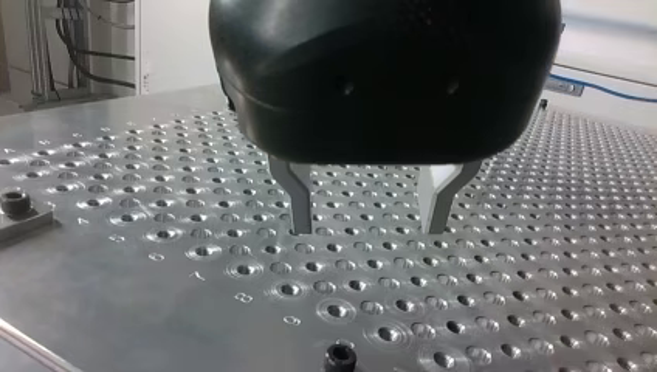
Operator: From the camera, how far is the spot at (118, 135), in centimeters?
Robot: It's roughly 28.6 centimeters from the lens.
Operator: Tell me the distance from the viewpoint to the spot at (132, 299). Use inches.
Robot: Somewhere near 6.2 inches.
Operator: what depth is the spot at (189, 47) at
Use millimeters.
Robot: I'd say 1488 millimeters.
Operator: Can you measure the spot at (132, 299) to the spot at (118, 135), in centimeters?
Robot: Roughly 16.2 centimeters in a straight line.
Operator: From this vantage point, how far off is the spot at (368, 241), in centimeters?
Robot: 22.3 centimeters or so.
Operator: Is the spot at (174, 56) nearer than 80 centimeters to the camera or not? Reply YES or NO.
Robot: NO
